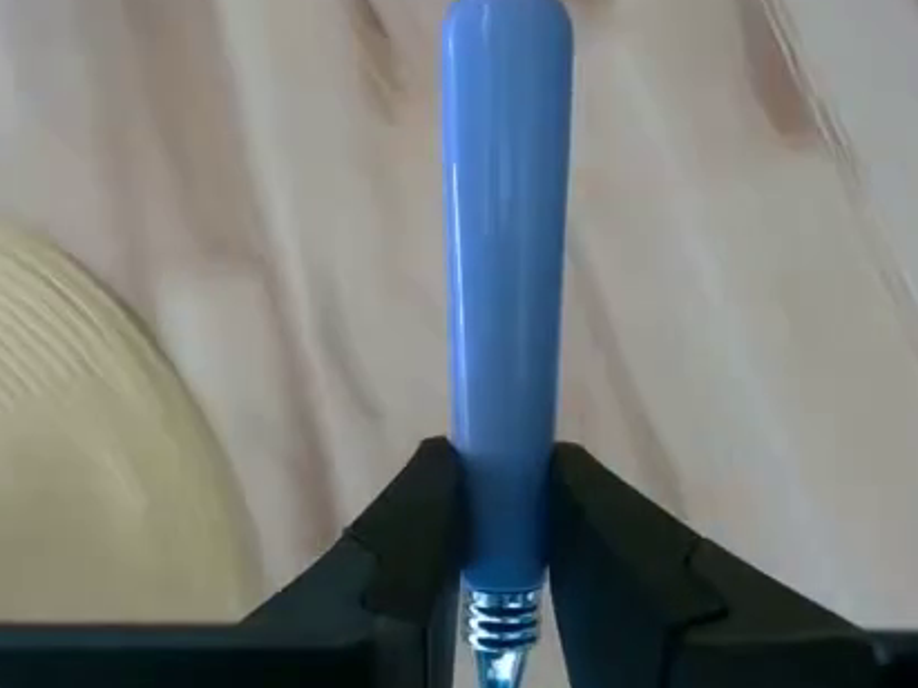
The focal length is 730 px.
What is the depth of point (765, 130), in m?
0.259
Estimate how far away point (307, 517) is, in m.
0.248
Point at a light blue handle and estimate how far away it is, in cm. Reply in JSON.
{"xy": [510, 25], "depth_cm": 8.2}
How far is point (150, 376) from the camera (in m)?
0.267
